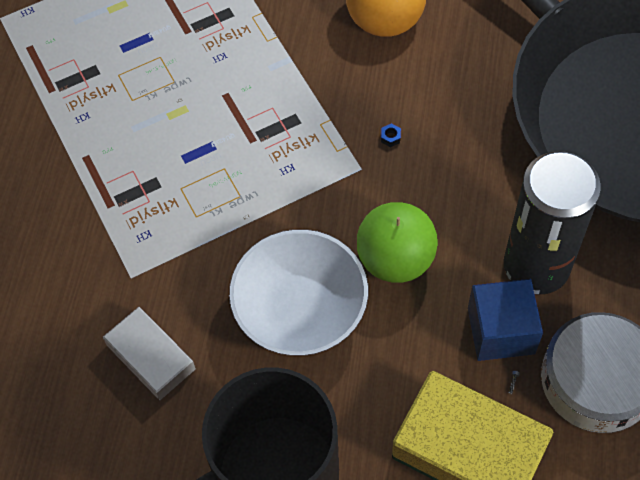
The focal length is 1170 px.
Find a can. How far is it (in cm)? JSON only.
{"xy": [551, 220], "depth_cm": 80.9}
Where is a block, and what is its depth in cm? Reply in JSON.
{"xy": [149, 353], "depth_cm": 88.3}
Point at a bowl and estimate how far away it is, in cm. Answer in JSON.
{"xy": [298, 292], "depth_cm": 92.0}
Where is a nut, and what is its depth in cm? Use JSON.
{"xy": [390, 130], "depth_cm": 98.7}
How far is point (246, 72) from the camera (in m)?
1.023
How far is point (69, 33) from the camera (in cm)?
104.8
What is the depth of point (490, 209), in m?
0.954
